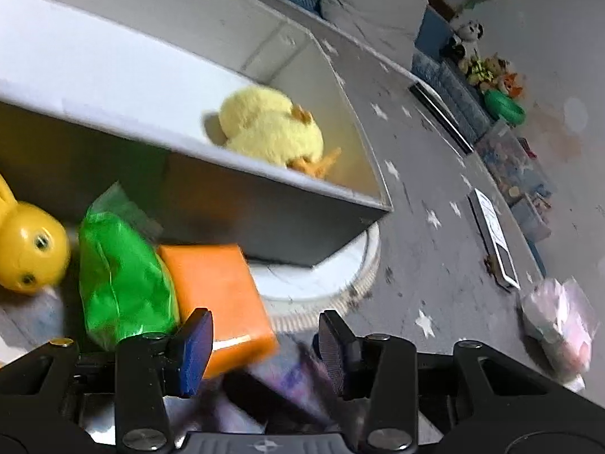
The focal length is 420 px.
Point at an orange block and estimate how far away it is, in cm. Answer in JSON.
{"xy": [213, 278], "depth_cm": 18.6}
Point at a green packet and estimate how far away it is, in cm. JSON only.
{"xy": [128, 295], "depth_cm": 14.2}
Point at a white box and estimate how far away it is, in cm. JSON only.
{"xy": [46, 46], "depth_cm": 23.3}
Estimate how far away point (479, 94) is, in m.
2.144
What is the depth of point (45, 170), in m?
0.151
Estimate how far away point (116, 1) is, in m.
0.275
